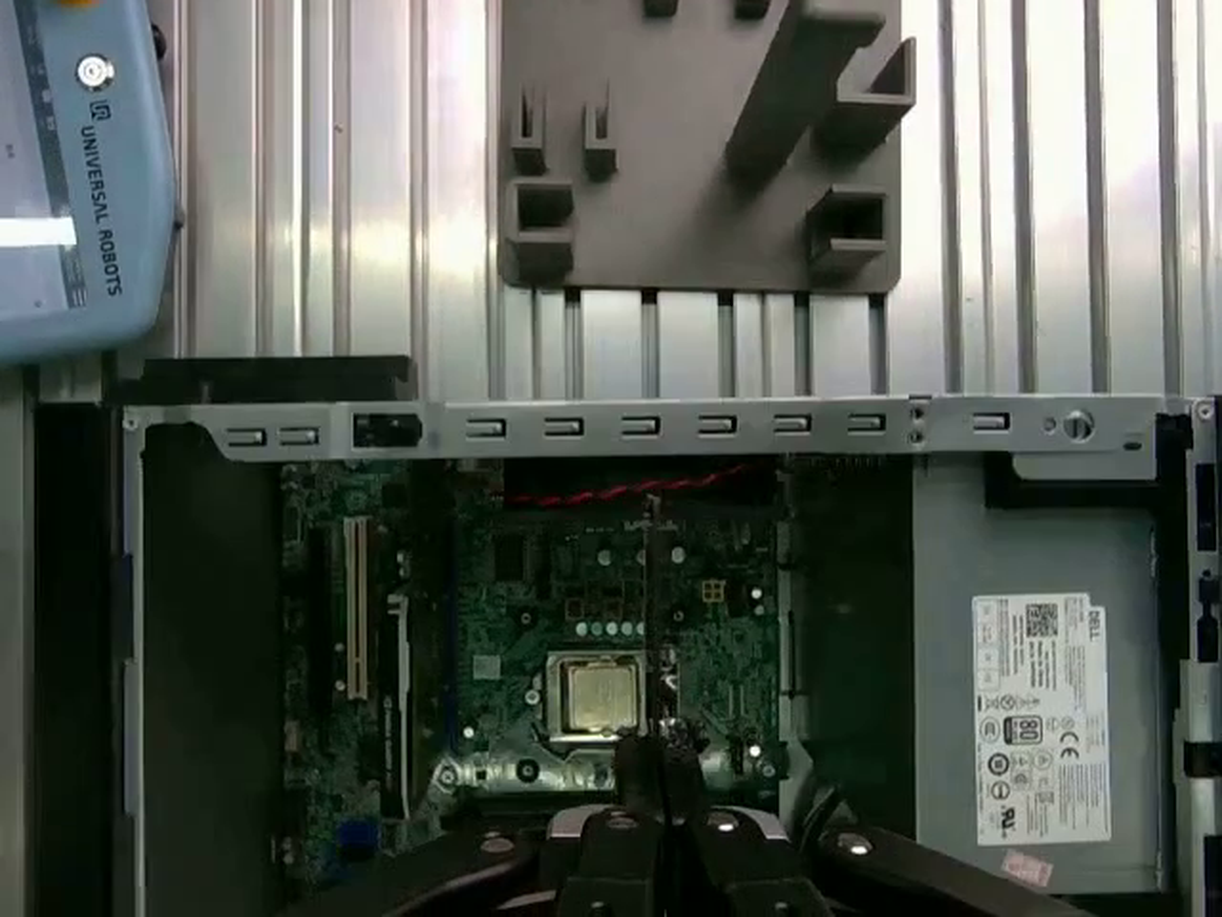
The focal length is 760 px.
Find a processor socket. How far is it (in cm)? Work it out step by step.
Location: (596, 686)
Endpoints: (595, 650), (595, 742)
Size in the image = 742 - 650 = 92 px
Physical size ≈ 4.5 cm
Distance from the camera = focal length × physical size / size in the image = 760 × 4.5 / 92 = 37.2 cm
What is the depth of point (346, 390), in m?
0.235
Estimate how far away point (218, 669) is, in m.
0.292
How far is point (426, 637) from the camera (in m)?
0.315
